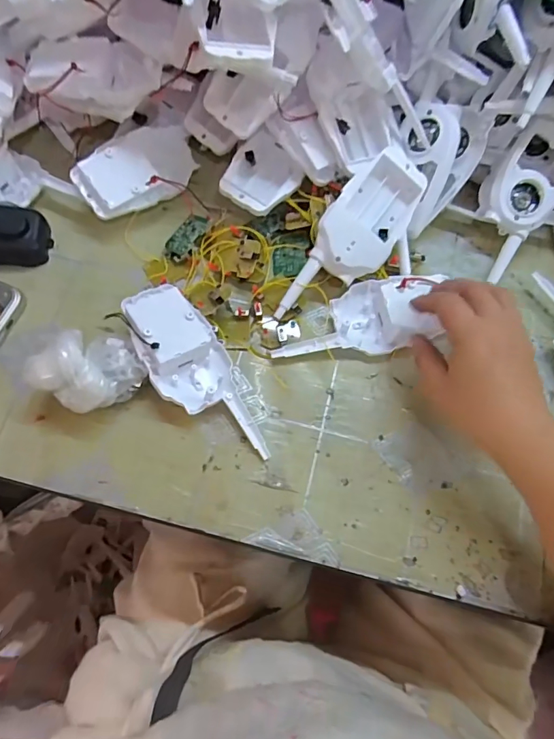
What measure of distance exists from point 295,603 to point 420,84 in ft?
1.663

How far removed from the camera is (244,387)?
367 millimetres

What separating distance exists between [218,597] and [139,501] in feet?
0.501

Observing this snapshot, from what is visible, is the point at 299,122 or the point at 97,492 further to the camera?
the point at 299,122

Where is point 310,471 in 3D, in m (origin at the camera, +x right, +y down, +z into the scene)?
(0.027, 0.082, 0.343)

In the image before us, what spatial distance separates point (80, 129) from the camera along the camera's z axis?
45.3 cm

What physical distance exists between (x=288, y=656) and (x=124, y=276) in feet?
1.177

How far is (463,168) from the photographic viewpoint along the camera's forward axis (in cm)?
41.3

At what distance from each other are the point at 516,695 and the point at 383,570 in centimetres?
21.8

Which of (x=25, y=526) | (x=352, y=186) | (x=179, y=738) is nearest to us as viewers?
(x=179, y=738)

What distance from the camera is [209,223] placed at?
40.9 centimetres

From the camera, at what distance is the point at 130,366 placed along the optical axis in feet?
1.154

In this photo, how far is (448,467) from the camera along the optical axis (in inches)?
13.70

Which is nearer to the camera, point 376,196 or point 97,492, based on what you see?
point 97,492

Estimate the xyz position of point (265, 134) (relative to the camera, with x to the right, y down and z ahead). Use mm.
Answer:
(-11, -208, 411)

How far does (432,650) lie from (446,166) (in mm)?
444

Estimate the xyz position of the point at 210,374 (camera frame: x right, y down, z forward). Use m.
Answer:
(-0.056, 0.006, 0.372)

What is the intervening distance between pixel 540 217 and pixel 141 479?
1.351 ft

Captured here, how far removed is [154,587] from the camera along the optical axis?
42.8cm

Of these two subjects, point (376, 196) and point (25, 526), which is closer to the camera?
point (376, 196)

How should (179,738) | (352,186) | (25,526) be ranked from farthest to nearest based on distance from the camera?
(25,526) > (352,186) > (179,738)

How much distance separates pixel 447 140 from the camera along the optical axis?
395 millimetres

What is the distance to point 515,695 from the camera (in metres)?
0.381
